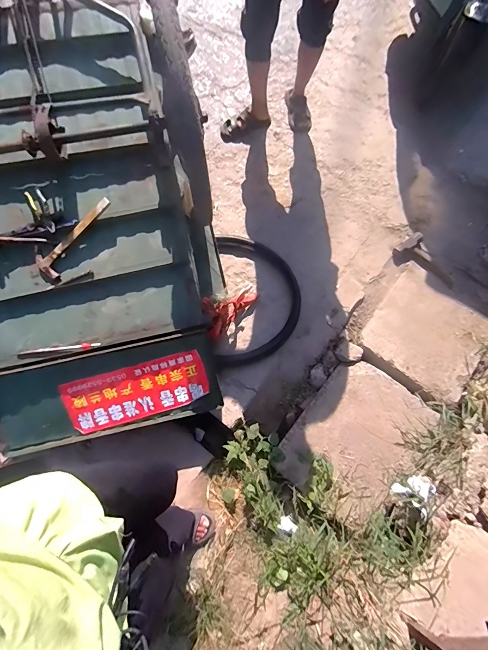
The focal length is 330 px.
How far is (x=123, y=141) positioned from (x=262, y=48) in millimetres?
835

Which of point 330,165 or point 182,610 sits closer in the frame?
point 182,610

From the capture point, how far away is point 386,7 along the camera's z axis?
1947 millimetres

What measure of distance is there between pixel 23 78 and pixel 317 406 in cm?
165.1

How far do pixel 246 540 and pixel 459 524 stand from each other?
0.742 meters

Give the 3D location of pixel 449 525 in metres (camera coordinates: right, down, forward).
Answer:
(0.717, 0.700, 1.161)

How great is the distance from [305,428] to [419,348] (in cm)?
59.4

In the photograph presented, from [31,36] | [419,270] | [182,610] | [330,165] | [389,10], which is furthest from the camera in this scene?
[389,10]

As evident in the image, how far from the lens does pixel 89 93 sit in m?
1.170

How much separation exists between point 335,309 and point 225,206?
73.1cm

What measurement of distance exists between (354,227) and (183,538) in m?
1.475

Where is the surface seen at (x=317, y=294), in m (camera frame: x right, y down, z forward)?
(0.334, -0.140, 1.520)

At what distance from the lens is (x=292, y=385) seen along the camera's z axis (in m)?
1.375

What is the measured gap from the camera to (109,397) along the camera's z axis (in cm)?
116.3

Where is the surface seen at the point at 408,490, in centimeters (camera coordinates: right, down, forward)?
(57.8, 58.3, 117.1)

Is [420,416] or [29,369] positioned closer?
[29,369]

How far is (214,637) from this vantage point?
3.491 ft

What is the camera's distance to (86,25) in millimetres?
1259

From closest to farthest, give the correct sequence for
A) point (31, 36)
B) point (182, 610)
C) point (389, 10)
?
point (182, 610), point (31, 36), point (389, 10)

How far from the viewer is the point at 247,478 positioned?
1.244 m

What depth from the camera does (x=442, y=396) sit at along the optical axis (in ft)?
4.536

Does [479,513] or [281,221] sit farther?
[281,221]

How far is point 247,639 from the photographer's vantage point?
1080 mm
